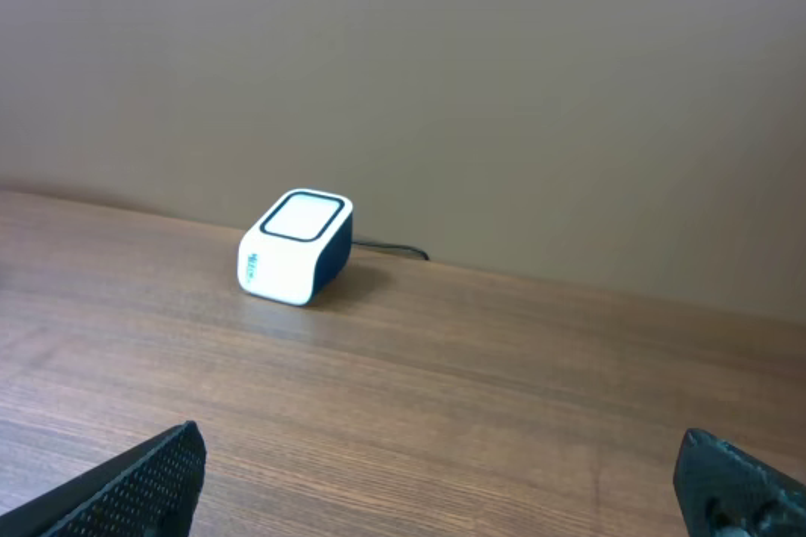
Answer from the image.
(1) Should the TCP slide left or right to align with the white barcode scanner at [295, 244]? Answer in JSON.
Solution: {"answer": "left"}
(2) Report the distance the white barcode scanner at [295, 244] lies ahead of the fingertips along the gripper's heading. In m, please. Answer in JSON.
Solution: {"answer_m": 0.390}
